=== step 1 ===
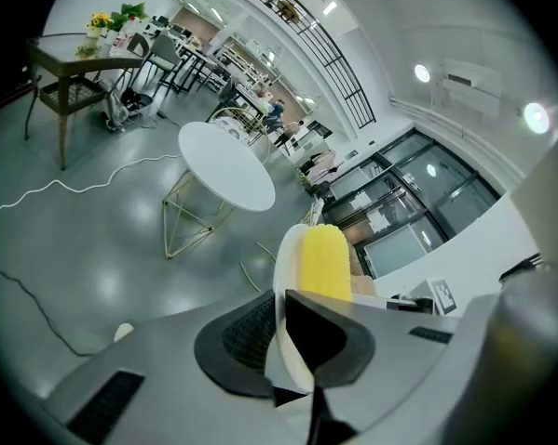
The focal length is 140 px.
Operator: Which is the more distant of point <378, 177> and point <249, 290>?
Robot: point <378, 177>
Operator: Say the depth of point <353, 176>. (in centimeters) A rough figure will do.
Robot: 431 centimetres
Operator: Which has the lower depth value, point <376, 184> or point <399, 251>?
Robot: point <399, 251>
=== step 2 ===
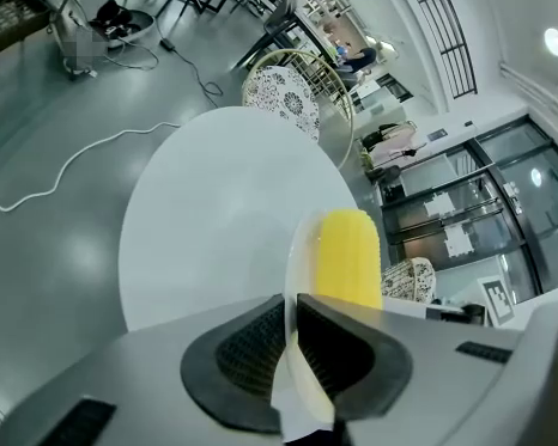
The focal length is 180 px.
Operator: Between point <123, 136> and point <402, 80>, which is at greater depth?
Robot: point <402, 80>
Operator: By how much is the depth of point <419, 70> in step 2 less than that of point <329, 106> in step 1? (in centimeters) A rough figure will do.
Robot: 114 centimetres
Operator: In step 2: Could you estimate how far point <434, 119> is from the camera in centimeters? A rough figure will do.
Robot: 328 centimetres
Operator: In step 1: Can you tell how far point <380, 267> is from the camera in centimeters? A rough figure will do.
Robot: 280 centimetres
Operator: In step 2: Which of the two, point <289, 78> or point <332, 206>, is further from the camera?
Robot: point <289, 78>
